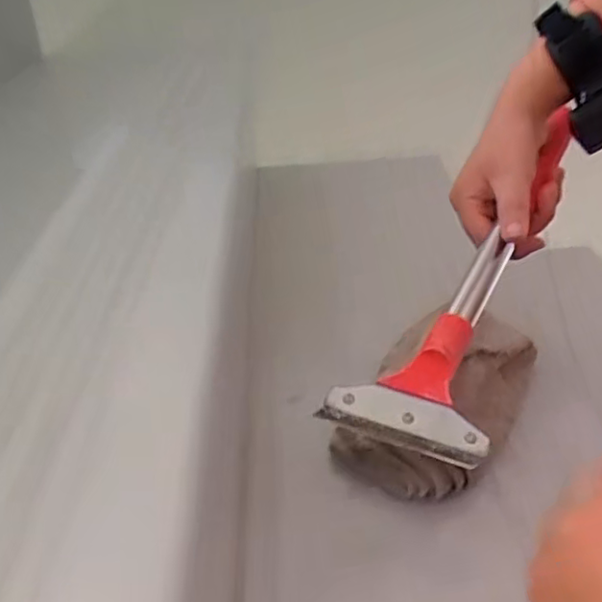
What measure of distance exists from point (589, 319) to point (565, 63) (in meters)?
0.23

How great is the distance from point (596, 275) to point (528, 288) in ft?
0.19

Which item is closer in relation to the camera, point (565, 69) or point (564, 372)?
point (565, 69)

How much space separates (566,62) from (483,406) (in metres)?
0.24

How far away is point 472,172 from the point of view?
18.35 inches

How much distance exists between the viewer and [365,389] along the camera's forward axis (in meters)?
0.39

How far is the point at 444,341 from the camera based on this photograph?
1.302 feet

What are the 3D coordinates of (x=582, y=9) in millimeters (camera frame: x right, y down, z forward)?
(190, -196, 430)

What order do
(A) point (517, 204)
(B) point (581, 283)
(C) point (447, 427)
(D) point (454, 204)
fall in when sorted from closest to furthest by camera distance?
(C) point (447, 427) < (A) point (517, 204) < (D) point (454, 204) < (B) point (581, 283)

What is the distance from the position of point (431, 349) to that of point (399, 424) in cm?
5.4

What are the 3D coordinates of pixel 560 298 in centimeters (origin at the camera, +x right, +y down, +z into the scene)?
(22.9, -0.2, 56.0)

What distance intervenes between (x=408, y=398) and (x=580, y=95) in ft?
0.84

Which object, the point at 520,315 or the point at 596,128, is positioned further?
the point at 520,315

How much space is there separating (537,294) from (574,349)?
0.07 meters

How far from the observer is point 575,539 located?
8.71 inches

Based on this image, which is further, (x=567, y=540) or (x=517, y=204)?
(x=517, y=204)

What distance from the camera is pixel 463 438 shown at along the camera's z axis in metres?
0.36

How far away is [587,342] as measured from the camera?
0.58 meters

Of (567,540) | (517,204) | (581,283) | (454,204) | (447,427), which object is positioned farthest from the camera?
(581,283)

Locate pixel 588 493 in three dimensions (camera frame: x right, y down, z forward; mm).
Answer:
(109, 73, 240)

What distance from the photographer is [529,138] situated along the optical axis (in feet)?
1.46

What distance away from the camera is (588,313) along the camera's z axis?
1.865 feet

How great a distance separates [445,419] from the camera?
0.37 meters
